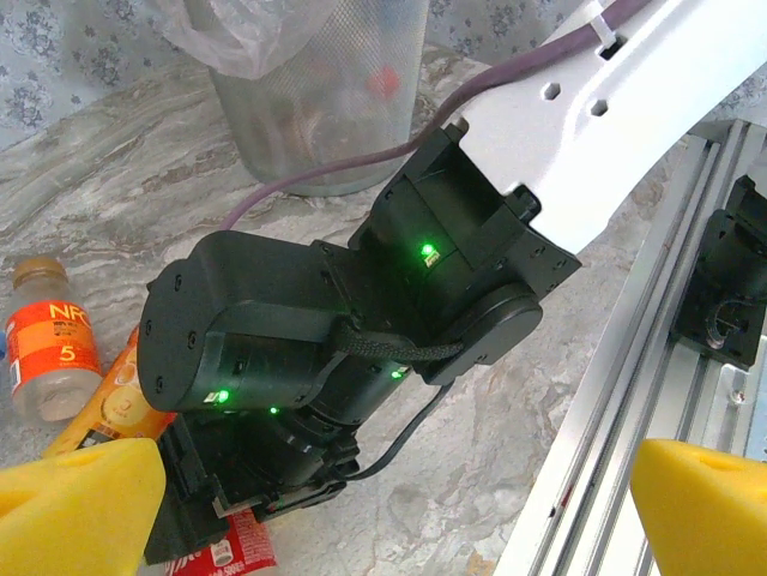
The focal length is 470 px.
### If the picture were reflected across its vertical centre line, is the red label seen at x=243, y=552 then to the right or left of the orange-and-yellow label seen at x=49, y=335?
Left

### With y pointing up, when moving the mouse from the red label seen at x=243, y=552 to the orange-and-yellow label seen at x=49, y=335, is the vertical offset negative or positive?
Positive

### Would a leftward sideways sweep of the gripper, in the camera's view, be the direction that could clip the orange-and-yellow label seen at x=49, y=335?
Yes

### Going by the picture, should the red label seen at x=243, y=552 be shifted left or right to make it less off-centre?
Right

